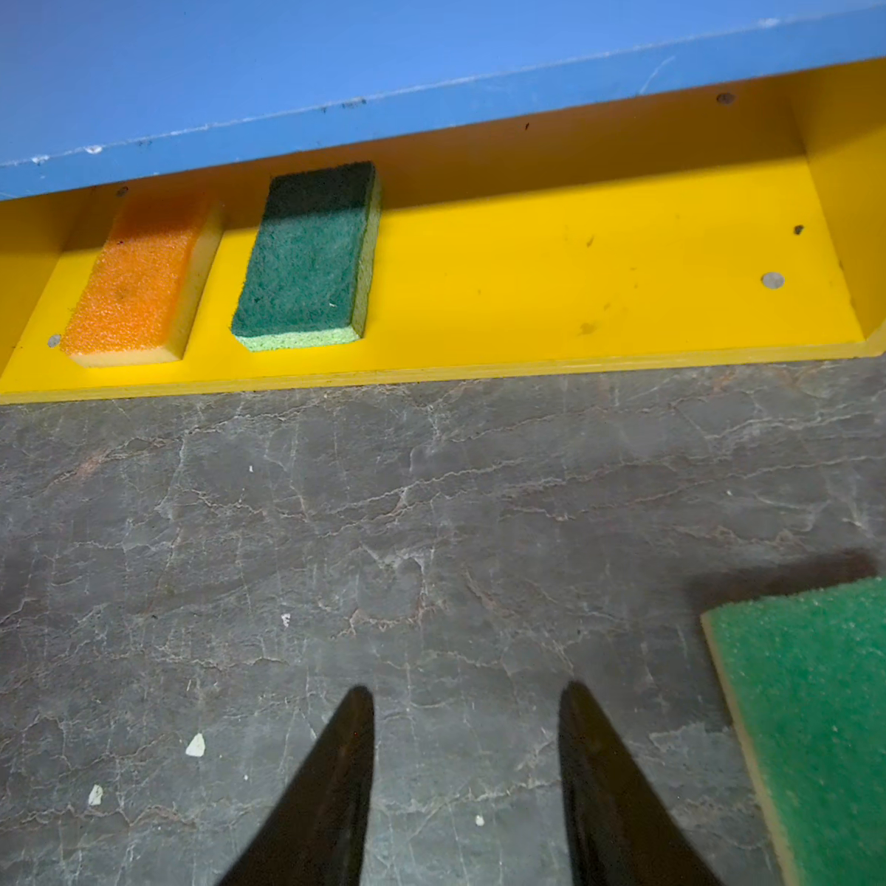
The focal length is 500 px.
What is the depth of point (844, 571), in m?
0.19
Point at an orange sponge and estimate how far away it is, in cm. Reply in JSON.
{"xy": [130, 324], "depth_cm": 28.5}
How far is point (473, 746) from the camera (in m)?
0.20
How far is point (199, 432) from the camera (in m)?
0.28
